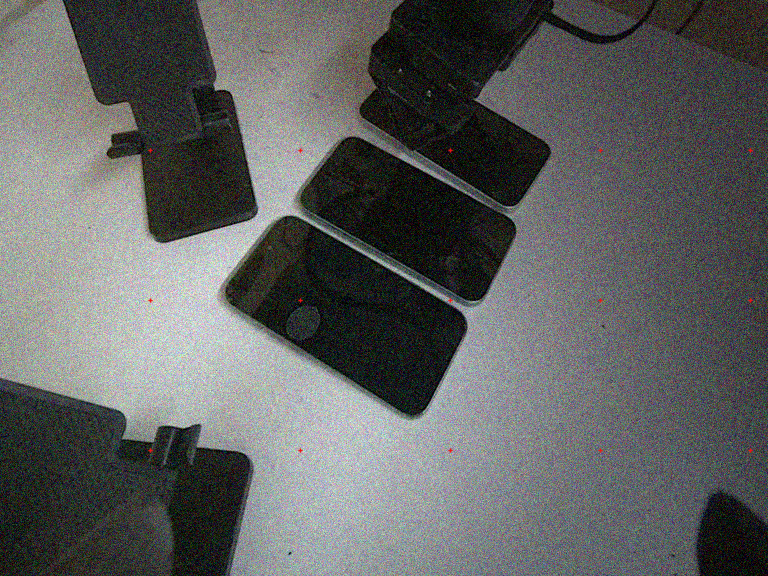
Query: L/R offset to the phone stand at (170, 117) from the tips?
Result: 16.0 cm left
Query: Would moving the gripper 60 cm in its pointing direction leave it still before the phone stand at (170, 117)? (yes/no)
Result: no
